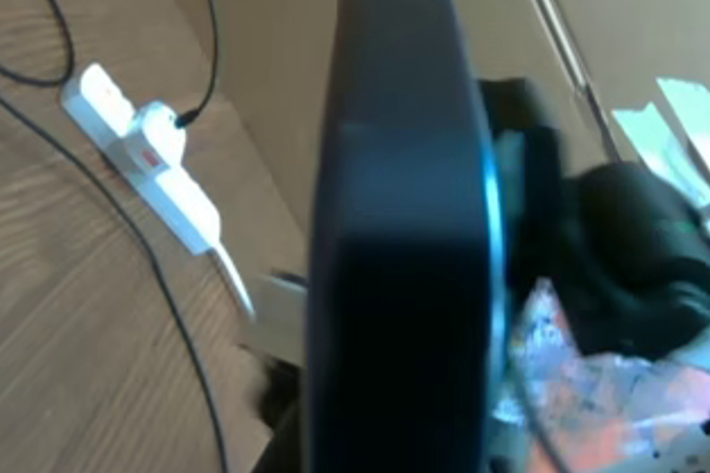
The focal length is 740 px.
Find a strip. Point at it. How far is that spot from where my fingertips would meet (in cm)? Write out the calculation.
Where the fingertips would meet: pixel (338, 435), depth ≈ 9.5 cm
Strip: pixel (647, 130), depth ≈ 97.9 cm
Forward = object depth − fingertip depth = 97.9 − 9.5 = 88.4 cm
Right of the fingertips ≈ 40.4 cm
Down from the fingertips ≈ -9.4 cm
Total distance = √(forward² + right² + down²) = √(88.4² + 40.4² + (-9.4)²) = 97.6 cm
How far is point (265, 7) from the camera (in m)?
0.99
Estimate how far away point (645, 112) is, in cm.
97.3
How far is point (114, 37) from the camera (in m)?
0.77
